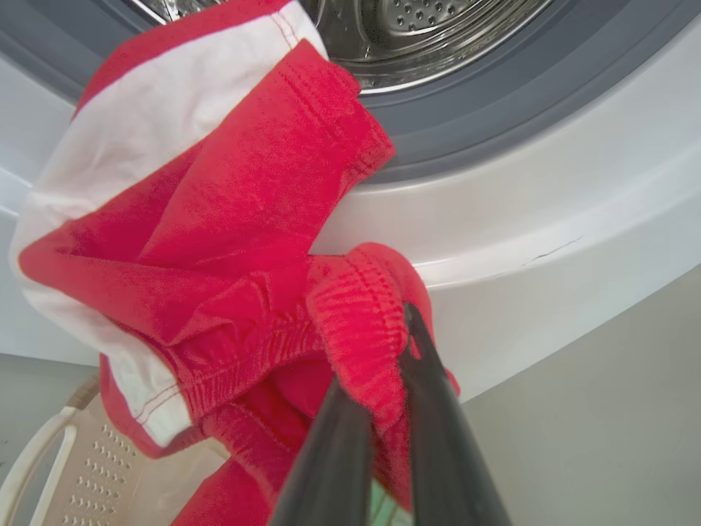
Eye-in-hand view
> What's the camera depth reading for the spot at (304, 50)? Report lengths in inches.
6.3
> Looking at this photo, is the spot at (617, 95) or the spot at (380, 196) farther from where the picture was taken?
spot at (380, 196)
> i need the depth for the spot at (205, 50)
Report lengths in inches.
6.9
> Based on this photo, what's the distance between the spot at (205, 50) and the spot at (623, 210)? Report lengths in inches.
9.5
> What depth would a depth sensor at the camera report for the spot at (122, 178)? Report lengths in inches.
7.3
> If I drew a straight line from the spot at (201, 84) to the spot at (122, 178), how long would it be? Report lengths in inches.
2.4
